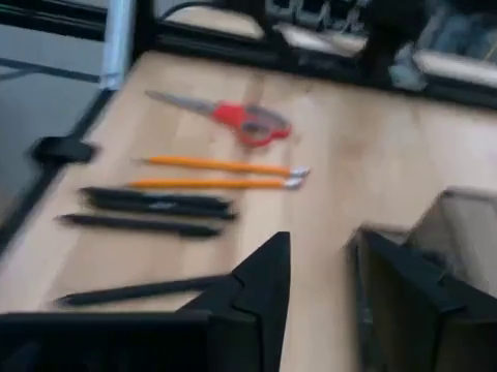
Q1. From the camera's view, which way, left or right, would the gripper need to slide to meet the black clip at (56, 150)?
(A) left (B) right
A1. (A)

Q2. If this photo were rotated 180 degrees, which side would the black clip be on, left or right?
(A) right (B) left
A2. (A)

